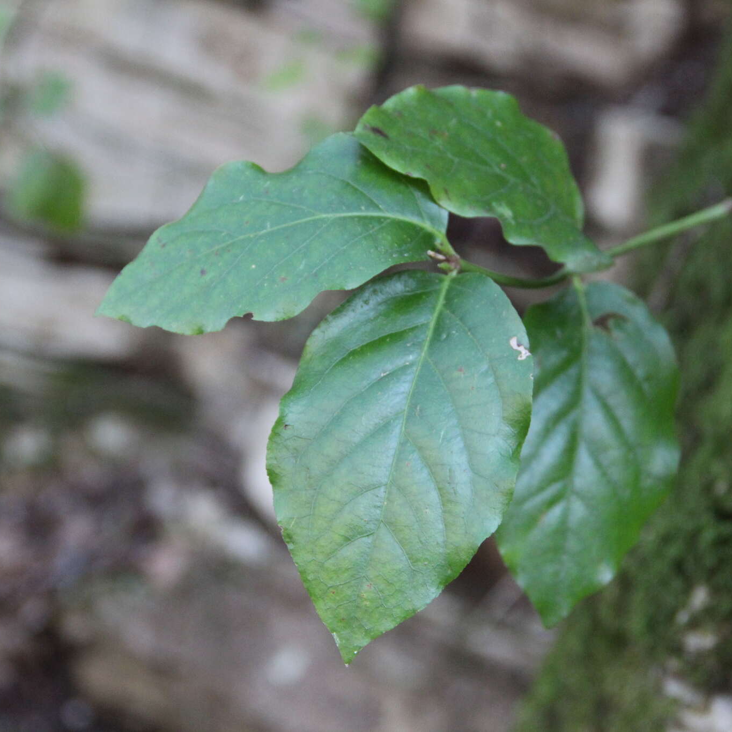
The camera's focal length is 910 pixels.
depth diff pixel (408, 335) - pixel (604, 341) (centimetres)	-4
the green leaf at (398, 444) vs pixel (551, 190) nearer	green leaf at (398, 444)
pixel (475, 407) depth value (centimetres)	21
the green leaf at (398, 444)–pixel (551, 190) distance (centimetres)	8
